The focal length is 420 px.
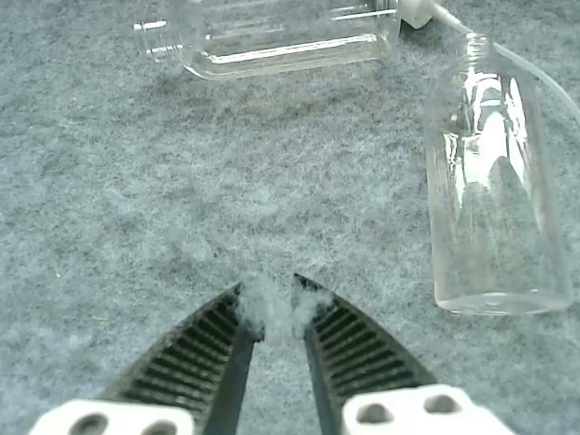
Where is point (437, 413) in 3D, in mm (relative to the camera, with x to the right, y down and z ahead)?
(27, 36, 77)

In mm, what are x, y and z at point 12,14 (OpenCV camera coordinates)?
(-148, -108, 224)

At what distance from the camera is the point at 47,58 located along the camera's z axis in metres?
0.212

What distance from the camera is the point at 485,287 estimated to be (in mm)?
136

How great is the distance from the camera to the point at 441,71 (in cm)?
20.1

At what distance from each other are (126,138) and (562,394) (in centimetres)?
20.2

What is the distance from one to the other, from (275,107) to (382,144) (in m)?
0.052

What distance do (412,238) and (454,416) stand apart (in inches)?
4.01

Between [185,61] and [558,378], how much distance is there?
20.7 centimetres

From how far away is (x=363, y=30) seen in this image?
209 millimetres

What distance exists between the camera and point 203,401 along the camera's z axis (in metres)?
0.084

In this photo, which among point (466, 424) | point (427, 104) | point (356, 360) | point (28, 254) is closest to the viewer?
point (466, 424)

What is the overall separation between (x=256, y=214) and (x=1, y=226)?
108 mm

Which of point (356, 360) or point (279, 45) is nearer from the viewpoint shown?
point (356, 360)

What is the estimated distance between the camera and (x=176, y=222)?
0.177 meters

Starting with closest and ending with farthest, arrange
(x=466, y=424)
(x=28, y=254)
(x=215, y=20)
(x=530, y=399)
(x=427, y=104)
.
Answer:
1. (x=466, y=424)
2. (x=530, y=399)
3. (x=28, y=254)
4. (x=427, y=104)
5. (x=215, y=20)

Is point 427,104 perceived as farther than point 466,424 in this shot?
Yes

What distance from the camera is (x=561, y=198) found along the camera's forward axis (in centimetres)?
17.5

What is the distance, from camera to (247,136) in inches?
7.50

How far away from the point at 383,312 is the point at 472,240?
4.2 cm

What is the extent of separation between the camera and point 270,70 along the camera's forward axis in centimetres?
20.3

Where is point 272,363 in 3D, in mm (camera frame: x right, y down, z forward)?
(-7, 54, 155)

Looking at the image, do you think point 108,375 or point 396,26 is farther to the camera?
point 396,26
